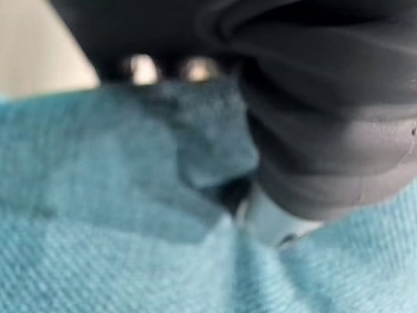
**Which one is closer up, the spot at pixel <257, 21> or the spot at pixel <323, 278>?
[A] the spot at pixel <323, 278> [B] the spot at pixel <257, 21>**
B

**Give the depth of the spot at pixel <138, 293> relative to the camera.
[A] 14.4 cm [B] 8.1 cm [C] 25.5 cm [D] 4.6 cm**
B

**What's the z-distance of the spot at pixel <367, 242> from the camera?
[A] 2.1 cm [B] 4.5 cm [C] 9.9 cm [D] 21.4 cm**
C

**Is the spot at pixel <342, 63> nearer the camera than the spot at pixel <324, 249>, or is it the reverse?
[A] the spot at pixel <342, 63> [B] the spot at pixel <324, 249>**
A

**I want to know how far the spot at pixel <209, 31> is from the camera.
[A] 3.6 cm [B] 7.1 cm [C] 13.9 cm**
B

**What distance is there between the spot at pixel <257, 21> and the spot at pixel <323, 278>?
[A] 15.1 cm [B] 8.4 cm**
B

